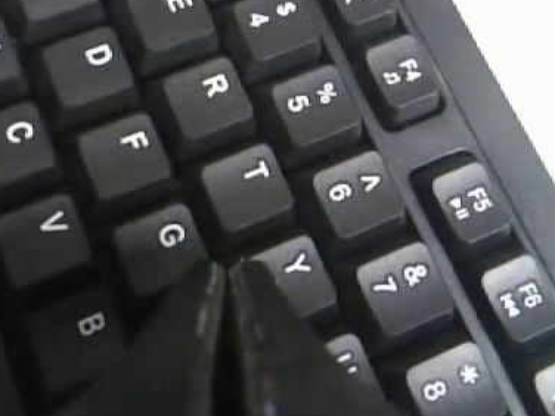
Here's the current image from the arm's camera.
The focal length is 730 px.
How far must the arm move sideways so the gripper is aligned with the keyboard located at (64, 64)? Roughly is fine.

Left by 30 mm.

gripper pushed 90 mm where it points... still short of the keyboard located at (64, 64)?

No.

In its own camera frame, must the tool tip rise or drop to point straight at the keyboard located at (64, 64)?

Up.

